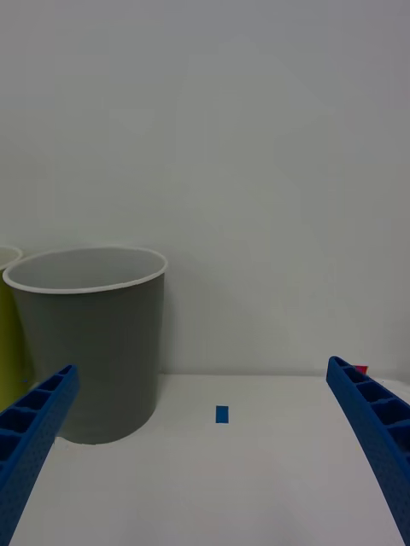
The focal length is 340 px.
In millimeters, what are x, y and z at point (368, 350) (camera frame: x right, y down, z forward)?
(299, 134, 598)

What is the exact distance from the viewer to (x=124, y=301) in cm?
38.2

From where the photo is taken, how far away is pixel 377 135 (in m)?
0.481

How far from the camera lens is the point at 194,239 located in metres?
0.539

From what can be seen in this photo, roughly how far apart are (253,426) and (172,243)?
0.991ft

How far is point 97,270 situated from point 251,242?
0.819ft

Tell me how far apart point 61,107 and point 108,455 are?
48.6cm

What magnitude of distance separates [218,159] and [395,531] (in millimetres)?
496

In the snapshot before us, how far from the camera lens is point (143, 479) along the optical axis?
0.396 metres

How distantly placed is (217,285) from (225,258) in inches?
1.88

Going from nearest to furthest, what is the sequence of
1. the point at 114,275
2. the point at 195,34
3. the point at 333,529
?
the point at 333,529 → the point at 195,34 → the point at 114,275

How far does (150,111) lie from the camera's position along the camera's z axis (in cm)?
47.8

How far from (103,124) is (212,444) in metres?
0.478

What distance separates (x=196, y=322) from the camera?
0.590 meters

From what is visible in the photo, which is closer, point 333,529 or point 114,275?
point 333,529

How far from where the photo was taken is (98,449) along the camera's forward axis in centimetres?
44.0

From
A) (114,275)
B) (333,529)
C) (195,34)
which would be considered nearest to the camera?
(333,529)

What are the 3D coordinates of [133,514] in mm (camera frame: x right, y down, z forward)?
(-73, 257, 355)

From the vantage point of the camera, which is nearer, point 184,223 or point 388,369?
point 184,223

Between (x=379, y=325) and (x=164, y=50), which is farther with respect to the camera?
(x=379, y=325)

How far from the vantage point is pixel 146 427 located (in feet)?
1.570

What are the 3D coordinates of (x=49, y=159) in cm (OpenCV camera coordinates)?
(-23.0, -17.6, 50.4)

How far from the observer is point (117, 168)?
50.5cm
